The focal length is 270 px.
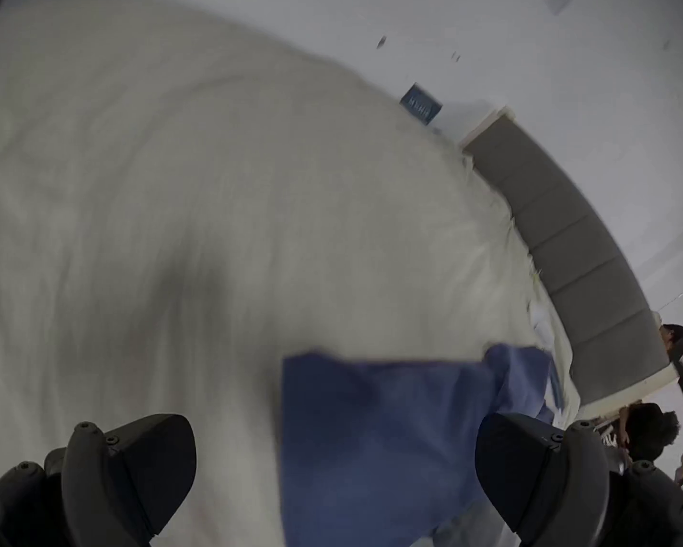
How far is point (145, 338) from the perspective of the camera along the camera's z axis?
12.3 cm

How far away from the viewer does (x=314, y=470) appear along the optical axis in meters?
0.139

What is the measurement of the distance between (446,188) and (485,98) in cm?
83.9

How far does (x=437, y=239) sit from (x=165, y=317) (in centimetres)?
37.3

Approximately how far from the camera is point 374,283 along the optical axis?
266 mm

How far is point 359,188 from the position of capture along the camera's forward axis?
337 millimetres

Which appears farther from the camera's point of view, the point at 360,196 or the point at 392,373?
the point at 360,196

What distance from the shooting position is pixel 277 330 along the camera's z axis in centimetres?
18.0

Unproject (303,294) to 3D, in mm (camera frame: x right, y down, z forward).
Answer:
(-30, 16, 208)

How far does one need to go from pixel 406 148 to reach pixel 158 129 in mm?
502

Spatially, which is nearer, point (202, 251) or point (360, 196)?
point (202, 251)

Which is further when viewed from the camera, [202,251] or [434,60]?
[434,60]

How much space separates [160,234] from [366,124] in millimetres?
470

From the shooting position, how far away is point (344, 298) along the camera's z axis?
23.3 cm

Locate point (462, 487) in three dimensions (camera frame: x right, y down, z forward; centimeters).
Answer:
(11.1, 19.3, 17.9)

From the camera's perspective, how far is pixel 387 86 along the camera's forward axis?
3.074ft

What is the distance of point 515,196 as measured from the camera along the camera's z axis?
80.7 cm

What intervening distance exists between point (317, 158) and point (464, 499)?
0.403 meters

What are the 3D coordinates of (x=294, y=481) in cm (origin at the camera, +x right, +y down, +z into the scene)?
(-2.8, 12.5, 13.1)

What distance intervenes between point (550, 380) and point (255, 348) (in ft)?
2.069

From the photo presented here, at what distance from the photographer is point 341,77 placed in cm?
65.7

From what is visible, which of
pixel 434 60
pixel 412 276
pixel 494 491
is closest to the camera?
pixel 494 491

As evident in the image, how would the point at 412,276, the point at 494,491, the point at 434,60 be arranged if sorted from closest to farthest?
the point at 494,491, the point at 412,276, the point at 434,60
